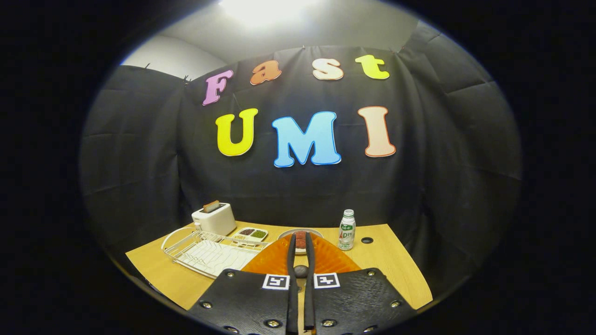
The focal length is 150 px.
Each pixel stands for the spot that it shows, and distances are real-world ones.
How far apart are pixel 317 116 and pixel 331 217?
23.38 inches

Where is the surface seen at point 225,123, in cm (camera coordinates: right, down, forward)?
(-47.7, -36.0, 81.6)

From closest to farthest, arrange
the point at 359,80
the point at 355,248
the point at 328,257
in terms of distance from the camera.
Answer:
1. the point at 328,257
2. the point at 355,248
3. the point at 359,80

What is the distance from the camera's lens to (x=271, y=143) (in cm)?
77.7

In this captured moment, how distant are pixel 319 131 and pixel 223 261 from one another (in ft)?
2.583

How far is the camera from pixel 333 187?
0.737 meters

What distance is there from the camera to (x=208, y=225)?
540 millimetres

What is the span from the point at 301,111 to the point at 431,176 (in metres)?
0.781

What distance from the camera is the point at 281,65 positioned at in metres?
0.722

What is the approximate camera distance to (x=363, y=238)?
23.05 inches

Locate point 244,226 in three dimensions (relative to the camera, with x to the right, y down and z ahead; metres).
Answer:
(-0.327, 0.344, 0.775)

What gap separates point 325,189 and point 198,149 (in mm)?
881

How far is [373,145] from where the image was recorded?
675mm

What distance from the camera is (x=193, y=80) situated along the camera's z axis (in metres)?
0.827

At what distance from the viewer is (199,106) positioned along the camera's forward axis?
84.0 centimetres

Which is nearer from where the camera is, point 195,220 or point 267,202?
point 195,220

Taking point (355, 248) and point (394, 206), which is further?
point (394, 206)

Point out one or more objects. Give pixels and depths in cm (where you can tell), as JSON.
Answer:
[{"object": "white toaster", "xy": [213, 219], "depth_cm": 57.9}, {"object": "white wire dish rack", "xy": [200, 251]}, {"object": "round pale dish", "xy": [316, 231]}, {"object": "orange ribbed plate", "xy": [326, 260], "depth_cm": 8.7}, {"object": "small bottle", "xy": [347, 230], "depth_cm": 48.8}, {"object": "wooden table", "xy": [396, 274]}]
